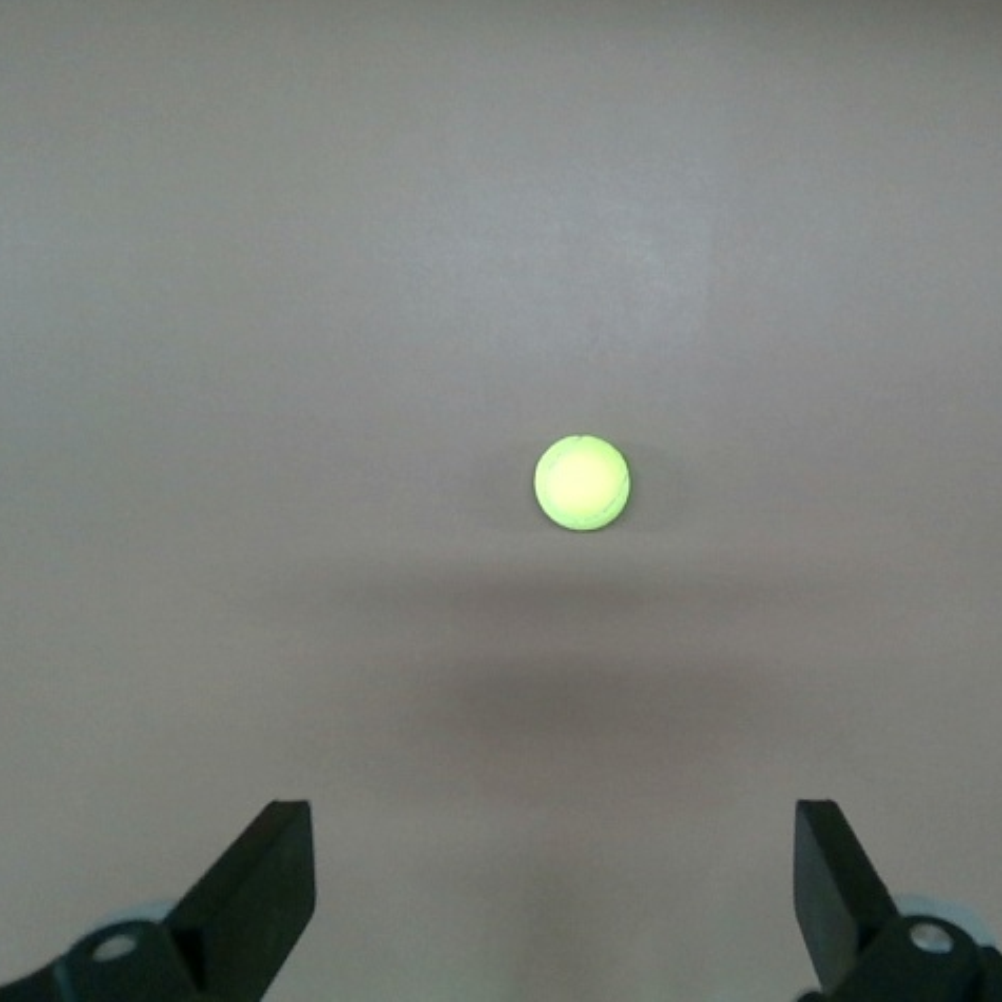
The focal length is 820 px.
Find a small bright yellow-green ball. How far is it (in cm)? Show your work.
Position in the image: (581, 482)
Edge pixels: (532, 484), (631, 484)
Size in pixels = 631 − 532 = 99 px
Real size ≈ 6.8 cm
Distance = focal length × real size / size in pixels = 820 × 6.8 / 99 = 56.3 cm
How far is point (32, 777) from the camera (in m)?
0.630
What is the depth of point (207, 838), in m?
0.637
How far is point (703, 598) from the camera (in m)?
0.613
